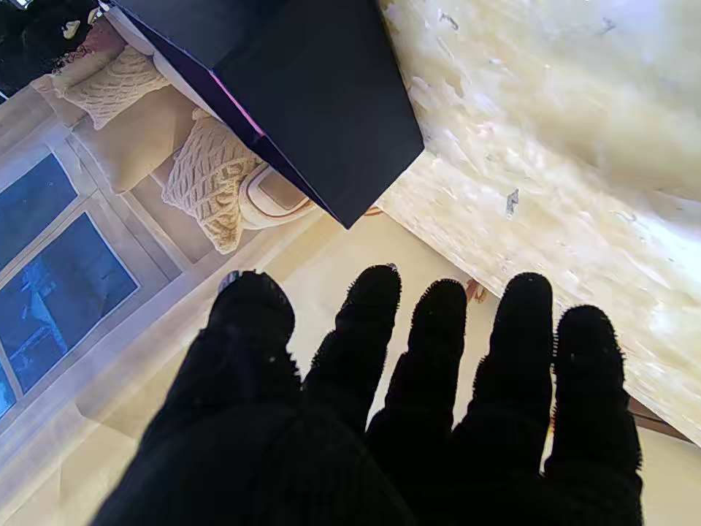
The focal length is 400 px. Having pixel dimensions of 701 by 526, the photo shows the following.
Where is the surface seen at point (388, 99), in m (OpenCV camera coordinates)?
(0.021, -0.087, 0.214)

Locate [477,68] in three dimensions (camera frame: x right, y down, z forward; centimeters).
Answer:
(5.2, -8.0, 16.1)

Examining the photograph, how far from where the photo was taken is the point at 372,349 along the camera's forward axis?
122 mm

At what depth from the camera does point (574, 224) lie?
0.651 ft

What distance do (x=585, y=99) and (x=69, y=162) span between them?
0.953 meters

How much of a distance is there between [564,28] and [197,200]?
0.604 metres

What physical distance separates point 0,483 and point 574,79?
2.491 ft

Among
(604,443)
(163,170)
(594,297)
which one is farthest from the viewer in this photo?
(163,170)

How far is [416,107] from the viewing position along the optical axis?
22.9 cm

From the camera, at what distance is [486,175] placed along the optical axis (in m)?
0.229

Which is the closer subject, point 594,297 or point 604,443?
point 604,443

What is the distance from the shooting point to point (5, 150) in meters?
0.939

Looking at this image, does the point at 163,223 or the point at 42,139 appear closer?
the point at 163,223

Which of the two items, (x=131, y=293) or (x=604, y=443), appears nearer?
(x=604, y=443)

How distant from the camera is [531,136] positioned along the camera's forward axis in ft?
0.553

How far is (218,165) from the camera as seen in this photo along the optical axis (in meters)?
0.664

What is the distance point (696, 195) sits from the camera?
126mm

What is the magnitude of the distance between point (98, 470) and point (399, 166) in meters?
0.534

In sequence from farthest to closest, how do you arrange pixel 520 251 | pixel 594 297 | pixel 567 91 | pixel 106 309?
pixel 106 309 → pixel 520 251 → pixel 594 297 → pixel 567 91

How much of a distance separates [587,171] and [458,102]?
6.9cm

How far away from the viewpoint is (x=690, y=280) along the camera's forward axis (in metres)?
0.163

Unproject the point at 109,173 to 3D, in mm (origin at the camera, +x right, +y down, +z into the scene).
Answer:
(-438, -162, 753)

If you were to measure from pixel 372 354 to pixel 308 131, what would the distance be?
0.117 metres
